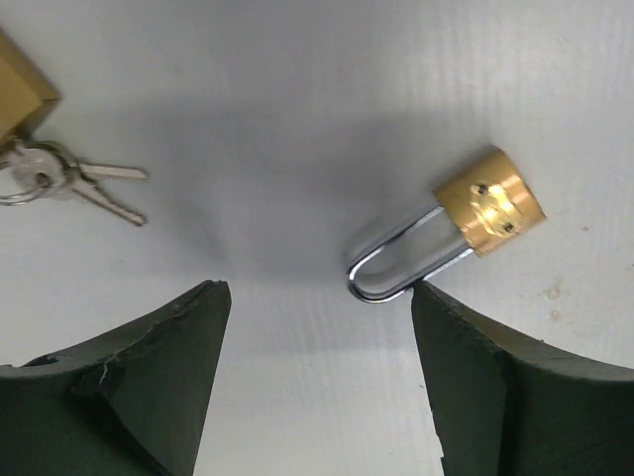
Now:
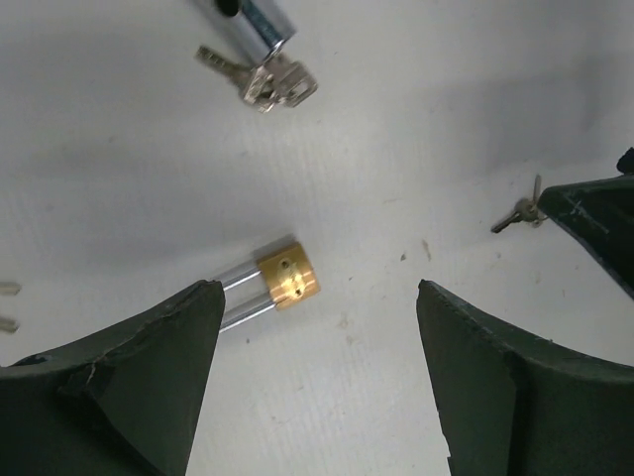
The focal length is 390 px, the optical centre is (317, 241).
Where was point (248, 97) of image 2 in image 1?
out of view
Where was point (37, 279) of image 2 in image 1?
[164, 166]
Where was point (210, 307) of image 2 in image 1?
on the gripper
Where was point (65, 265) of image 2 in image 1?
[195, 152]
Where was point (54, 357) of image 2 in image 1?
on the gripper
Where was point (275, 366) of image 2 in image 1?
hidden
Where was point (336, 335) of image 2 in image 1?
[536, 306]
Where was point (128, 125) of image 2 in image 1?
out of view
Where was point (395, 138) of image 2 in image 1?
out of view
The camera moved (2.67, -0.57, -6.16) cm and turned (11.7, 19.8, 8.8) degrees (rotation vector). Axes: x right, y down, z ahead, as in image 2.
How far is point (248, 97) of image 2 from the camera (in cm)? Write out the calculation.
In image 1: out of view, so can't triangulate
Depth ≈ 18.5 cm
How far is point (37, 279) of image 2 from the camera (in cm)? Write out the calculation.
In image 1: (164, 166)
Lens distortion: small
Corrected for the turn = (164, 166) rotated by (-11.7, -19.8, -8.8) degrees = (-27, 281)
Shift in x = -27 − 37 = -64 px
Pixels from centre = -27 − 317 = -344 px
Depth = (focal length × move right − pixels from centre × move ahead) / shift = (390 × 2.67 − (-344) × (-6.16)) / (-64) = (1041.3 − 2119.04) / (-64) = -1077.74 / (-64) = 16.8 cm
